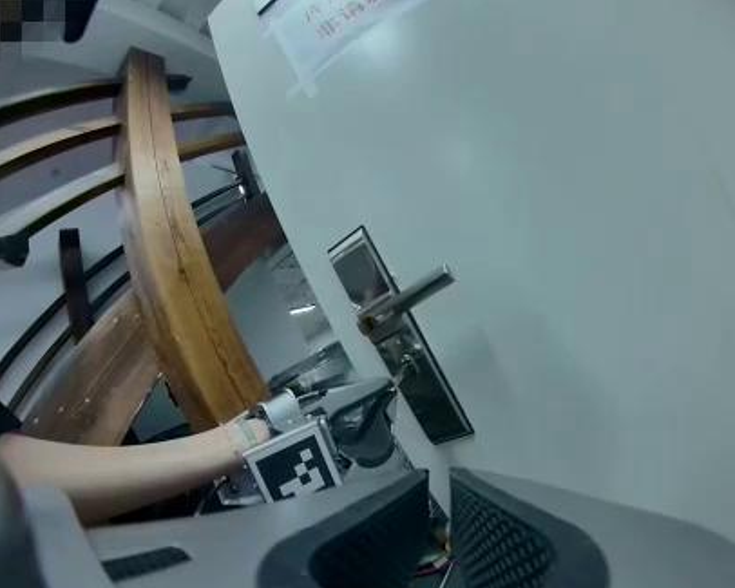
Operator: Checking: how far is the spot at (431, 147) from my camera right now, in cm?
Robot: ~33.0 cm
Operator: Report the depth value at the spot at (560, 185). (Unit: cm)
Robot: ~25.7 cm
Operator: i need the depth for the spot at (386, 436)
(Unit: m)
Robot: ~0.249 m
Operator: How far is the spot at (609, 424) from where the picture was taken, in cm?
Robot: ~23.5 cm
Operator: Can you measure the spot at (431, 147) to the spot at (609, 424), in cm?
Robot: ~43.0 cm
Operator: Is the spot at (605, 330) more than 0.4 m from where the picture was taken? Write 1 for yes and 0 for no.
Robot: 0
